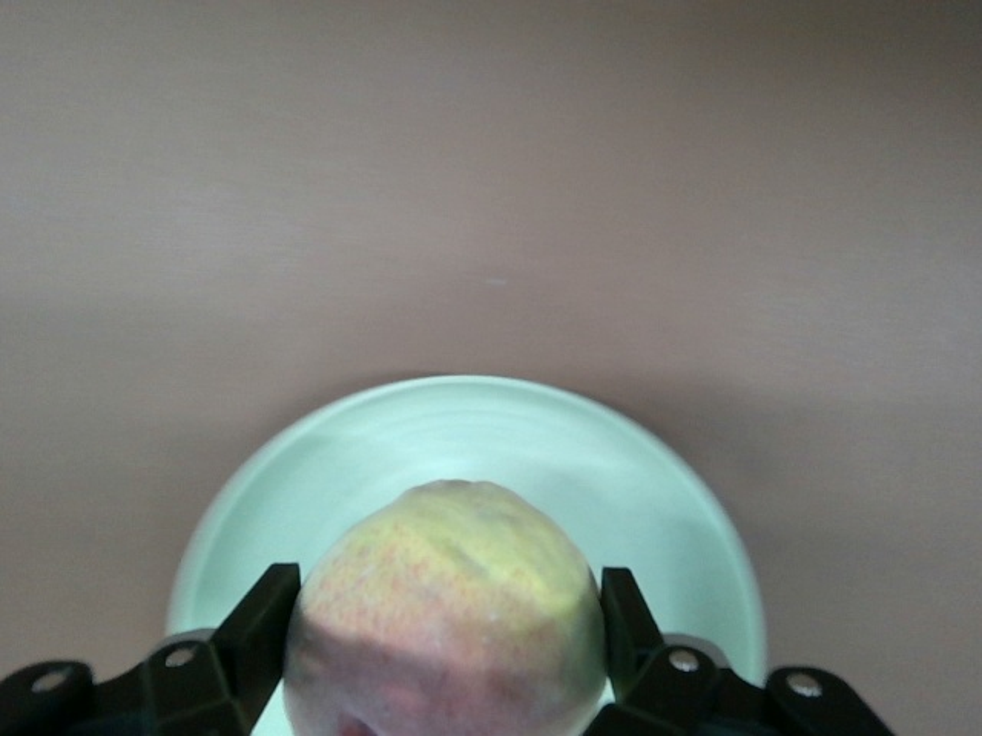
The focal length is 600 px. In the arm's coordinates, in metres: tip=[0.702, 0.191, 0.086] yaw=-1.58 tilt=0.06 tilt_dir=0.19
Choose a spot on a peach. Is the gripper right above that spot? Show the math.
Peach: at (448, 620)
Spot straight below the gripper: (455, 586)
Error right in the picture ≈ 0.002 m
Error up in the picture ≈ 0.014 m (as if seen from straight overhead; perspective puts the point's pixel below the landing spot)
Picture right, in the arm's axes = (cos(yaw), sin(yaw)) = (cos(-1.58), sin(-1.58)) = (-0.009, -1.000)
Picture up, in the arm's axes = (-sin(yaw), cos(yaw)) = (1.000, -0.009)
Move = error right * picture right + error up * picture up = 0.002 * (-0.009, -1.000) + 0.014 * (1.000, -0.009) = (0.014, -0.002) m
New position = tip + move = (0.702, 0.191) + (0.014, -0.002) = (0.716, 0.189) m
Distance to move = sqrt(0.014^2 + (-0.002)^2) = 0.014 m
Lined up (within 0.02 m)? 0.014 < 0.02, so yes
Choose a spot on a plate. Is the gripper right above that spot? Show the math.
Plate: at (608, 482)
Spot straight below the gripper: (455, 586)
Error right in the picture ≈ 0.057 m
Error up in the picture ≈ 0.010 m
Picture right, in the arm's axes = (cos(yaw), sin(yaw)) = (cos(-1.58), sin(-1.58)) = (-0.009, -1.000)
Picture up, in the arm's axes = (-sin(yaw), cos(yaw)) = (1.000, -0.009)
Move = error right * picture right + error up * picture up = 0.057 * (-0.009, -1.000) + 0.010 * (1.000, -0.009) = (0.009, -0.057) m
New position = tip + move = (0.702, 0.191) + (0.009, -0.057) = (0.711, 0.134) m
Distance to move = sqrt(0.009^2 + (-0.057)^2) = 0.058 m
Lined up (within 0.02 m)? 0.058 >= 0.02, so no
